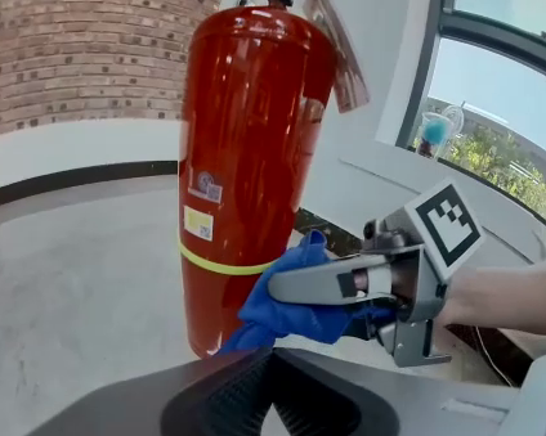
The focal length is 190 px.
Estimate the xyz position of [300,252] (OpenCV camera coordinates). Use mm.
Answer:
(26, 32, 179)

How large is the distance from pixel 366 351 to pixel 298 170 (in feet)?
1.239

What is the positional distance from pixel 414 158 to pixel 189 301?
59.8 cm

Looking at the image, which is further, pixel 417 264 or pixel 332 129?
pixel 332 129

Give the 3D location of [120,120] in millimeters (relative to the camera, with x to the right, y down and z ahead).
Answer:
(-823, -578, 880)

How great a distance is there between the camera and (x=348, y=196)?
60.5 centimetres

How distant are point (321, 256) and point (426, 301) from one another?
0.323ft

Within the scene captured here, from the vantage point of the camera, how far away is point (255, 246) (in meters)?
0.169

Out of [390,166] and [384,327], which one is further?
[390,166]

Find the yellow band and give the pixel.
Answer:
[224,269]

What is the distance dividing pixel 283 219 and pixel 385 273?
0.323ft

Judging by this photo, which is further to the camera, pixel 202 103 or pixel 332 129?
pixel 332 129

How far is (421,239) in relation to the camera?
0.123 m

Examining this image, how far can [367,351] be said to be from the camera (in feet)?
1.015

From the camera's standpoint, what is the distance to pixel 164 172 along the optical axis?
1143mm

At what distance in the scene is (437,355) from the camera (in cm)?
11.8

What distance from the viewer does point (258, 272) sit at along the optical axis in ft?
0.596

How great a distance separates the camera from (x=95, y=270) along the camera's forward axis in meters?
0.350
